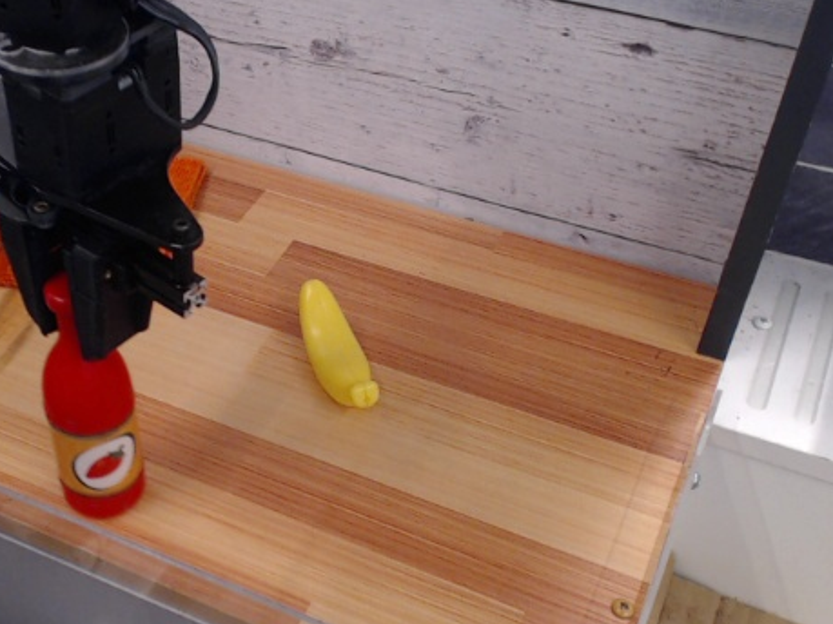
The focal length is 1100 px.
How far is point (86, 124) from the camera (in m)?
0.309
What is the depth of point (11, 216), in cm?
34.5
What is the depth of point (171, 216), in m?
0.317
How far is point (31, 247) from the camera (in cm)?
35.4
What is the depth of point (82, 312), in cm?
34.8
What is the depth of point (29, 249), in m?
0.353
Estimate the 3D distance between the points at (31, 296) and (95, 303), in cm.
3.8
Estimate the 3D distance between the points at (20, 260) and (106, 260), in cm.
4.3
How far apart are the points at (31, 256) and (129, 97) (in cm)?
6.8
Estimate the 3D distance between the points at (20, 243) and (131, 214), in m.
0.052
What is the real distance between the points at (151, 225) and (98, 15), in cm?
5.8
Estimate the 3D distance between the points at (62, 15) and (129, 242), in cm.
7.2
